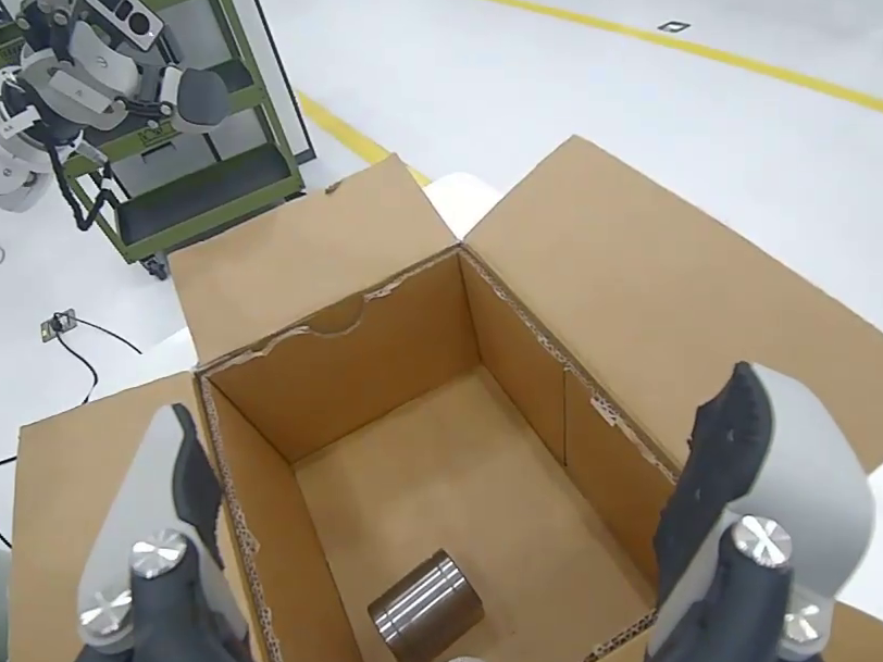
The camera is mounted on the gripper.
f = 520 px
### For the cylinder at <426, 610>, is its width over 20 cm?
Nope.

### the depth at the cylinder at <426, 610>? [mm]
Maybe 360 mm.

